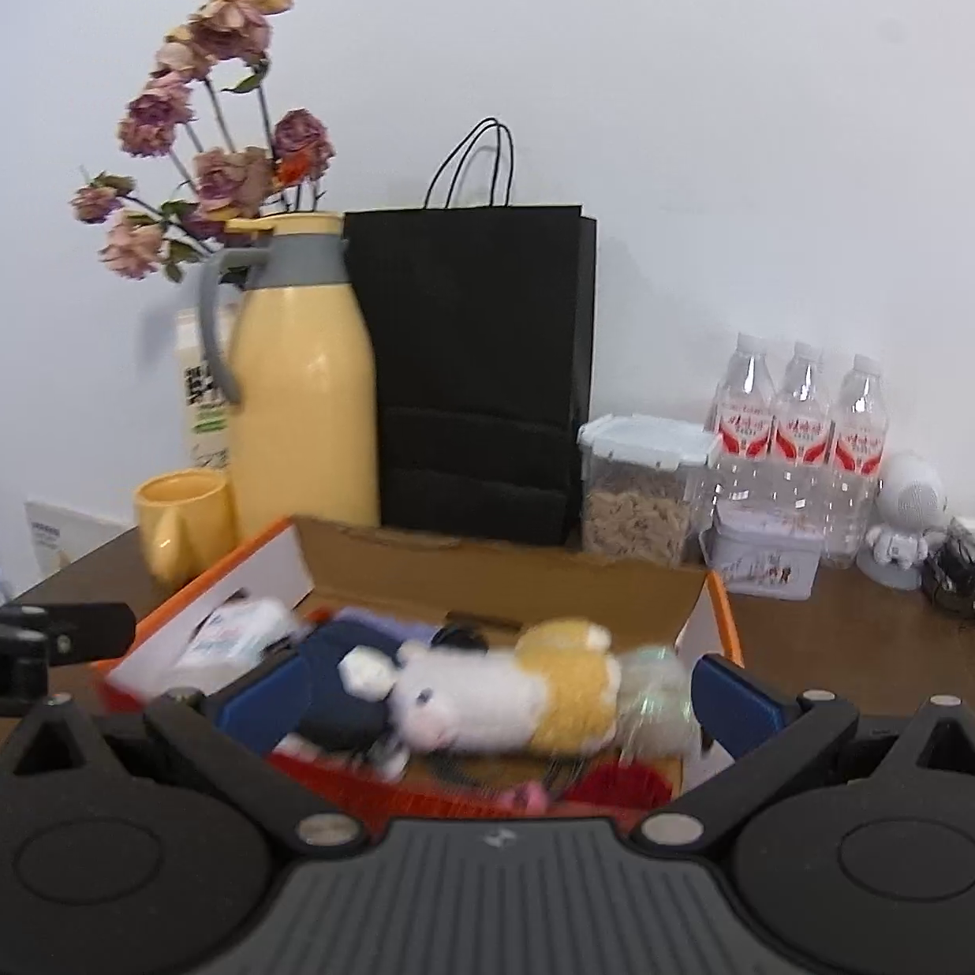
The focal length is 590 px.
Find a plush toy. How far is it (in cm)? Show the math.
Location: (543, 695)
Edges: (345, 687), (618, 687)
Span in the image = 618 - 345 = 273 px
Actual span ≈ 13.9 cm
Depth = focal length × actual span / span in the image = 590 × 13.9 / 273 = 30.0 cm
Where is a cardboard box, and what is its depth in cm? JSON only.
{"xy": [306, 563], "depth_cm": 46.7}
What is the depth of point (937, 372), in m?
0.50
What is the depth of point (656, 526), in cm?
51.6
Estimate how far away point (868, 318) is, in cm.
50.8
